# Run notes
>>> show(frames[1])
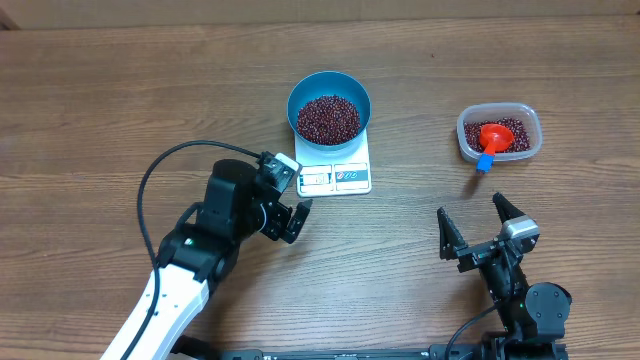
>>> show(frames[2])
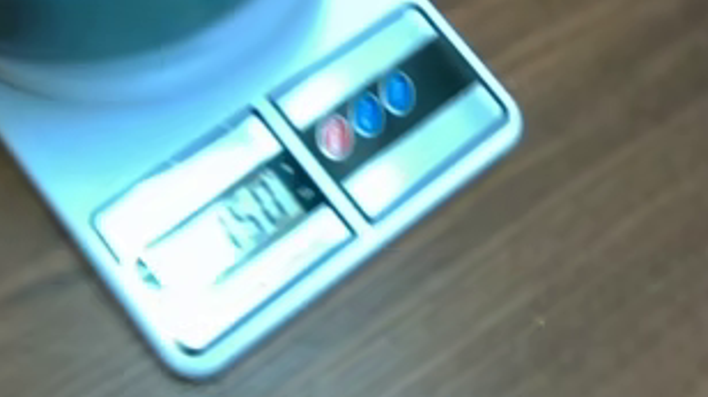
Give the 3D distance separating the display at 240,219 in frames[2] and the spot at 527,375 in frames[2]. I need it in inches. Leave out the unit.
4
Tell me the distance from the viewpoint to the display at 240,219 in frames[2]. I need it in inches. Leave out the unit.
9
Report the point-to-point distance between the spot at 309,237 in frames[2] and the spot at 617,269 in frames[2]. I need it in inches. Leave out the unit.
4
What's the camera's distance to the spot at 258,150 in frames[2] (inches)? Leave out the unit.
10
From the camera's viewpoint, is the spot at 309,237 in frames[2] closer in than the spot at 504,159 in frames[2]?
yes
